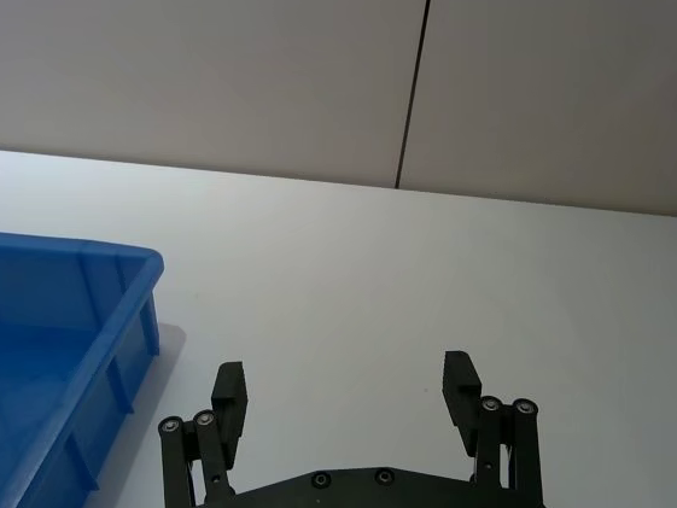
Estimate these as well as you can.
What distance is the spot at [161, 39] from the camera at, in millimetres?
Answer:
476 millimeters
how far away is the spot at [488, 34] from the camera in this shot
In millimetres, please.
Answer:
460 millimeters
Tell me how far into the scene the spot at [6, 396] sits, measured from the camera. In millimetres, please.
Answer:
279 millimeters
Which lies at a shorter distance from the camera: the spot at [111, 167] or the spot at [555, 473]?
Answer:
The spot at [555, 473]
